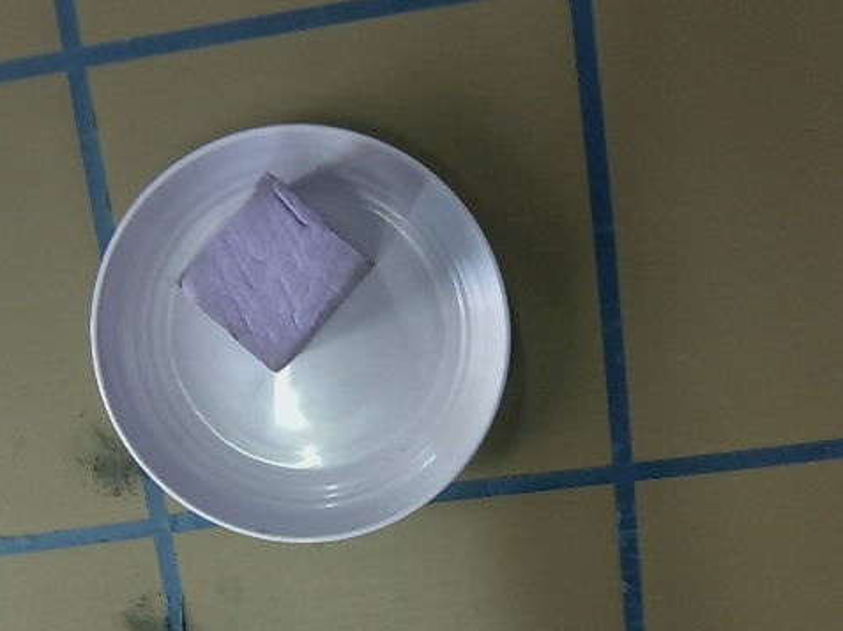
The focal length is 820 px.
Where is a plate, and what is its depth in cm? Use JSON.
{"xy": [326, 448], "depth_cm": 41.7}
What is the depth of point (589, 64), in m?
0.38
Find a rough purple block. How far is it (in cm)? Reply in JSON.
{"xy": [278, 271], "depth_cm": 35.0}
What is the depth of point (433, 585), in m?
0.43
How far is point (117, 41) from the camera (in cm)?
39.2
